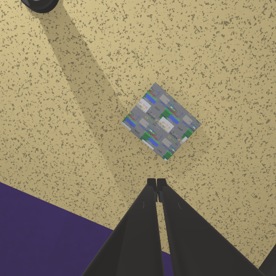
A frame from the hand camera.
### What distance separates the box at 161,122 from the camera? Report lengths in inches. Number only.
16.7

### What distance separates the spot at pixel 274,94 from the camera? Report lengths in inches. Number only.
17.3

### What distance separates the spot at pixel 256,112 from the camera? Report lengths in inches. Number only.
17.7

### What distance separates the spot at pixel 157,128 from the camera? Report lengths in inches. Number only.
16.8

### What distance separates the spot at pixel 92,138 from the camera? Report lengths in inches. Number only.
18.9

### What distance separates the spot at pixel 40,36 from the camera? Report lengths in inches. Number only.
17.3

